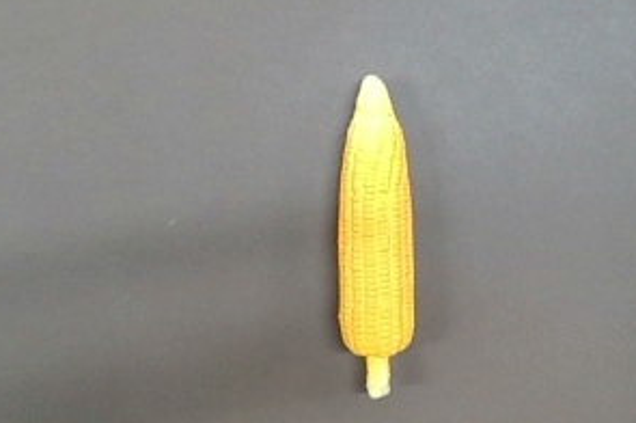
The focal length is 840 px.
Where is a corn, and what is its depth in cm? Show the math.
Position in the image: (376, 180)
Edges: (376, 76), (376, 398)
Span in pixels = 398 − 76 = 322 px
Actual span ≈ 21.0 cm
Depth = focal length × actual span / span in pixels = 840 × 21.0 / 322 = 54.8 cm
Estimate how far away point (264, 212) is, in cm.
56.8
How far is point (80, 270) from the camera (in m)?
0.572
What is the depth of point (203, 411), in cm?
58.3
